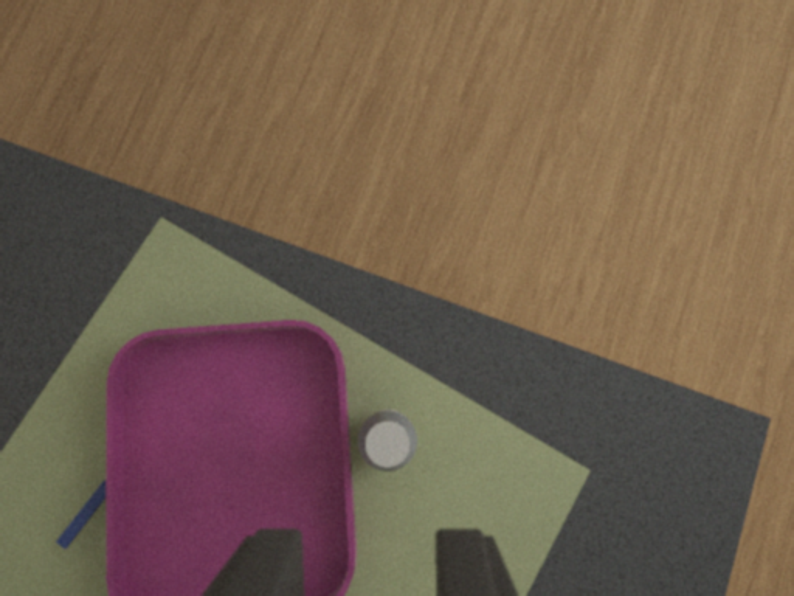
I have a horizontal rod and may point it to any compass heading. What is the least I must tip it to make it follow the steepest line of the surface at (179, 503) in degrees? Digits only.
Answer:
0
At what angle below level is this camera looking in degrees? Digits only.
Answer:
80
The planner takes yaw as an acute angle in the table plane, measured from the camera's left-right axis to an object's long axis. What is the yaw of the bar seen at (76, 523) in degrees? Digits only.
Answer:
54
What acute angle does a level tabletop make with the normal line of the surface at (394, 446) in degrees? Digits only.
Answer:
90
